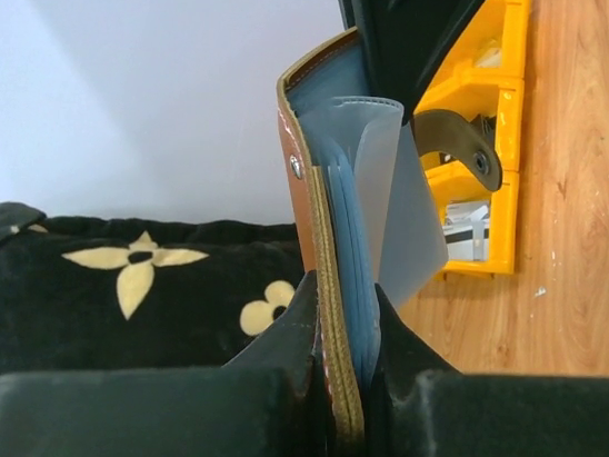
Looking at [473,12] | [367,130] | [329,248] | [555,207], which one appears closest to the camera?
[329,248]

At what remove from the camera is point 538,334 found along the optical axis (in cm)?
48.8

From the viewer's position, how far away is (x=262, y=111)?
94.2 centimetres

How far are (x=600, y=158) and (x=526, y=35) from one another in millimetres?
202

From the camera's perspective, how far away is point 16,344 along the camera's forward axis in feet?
1.829

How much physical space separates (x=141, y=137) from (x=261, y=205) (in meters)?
0.234

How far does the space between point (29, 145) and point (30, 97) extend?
7.8 cm

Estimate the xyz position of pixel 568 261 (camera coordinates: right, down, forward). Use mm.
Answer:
(276, 35, 474)

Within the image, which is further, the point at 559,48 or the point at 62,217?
the point at 62,217

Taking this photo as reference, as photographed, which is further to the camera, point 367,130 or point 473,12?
point 473,12

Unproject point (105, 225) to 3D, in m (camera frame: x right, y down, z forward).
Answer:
(-0.279, -0.005, 0.707)

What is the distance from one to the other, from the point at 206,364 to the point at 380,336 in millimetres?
555

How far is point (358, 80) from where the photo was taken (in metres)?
0.150

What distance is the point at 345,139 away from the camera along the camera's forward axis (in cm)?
11.9

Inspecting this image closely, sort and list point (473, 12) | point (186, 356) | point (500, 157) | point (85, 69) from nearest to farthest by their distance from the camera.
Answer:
point (473, 12), point (500, 157), point (186, 356), point (85, 69)

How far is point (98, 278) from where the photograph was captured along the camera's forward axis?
0.613 meters

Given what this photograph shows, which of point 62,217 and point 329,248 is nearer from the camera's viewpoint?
point 329,248

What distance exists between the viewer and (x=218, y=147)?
35.26 inches

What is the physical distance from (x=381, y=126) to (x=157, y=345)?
538 mm

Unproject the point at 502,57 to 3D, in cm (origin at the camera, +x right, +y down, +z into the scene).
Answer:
(24.4, -21.1, 56.7)

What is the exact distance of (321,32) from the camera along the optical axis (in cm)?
102.7

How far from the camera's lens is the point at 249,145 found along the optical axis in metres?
0.919

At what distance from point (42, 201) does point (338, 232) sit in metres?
0.782
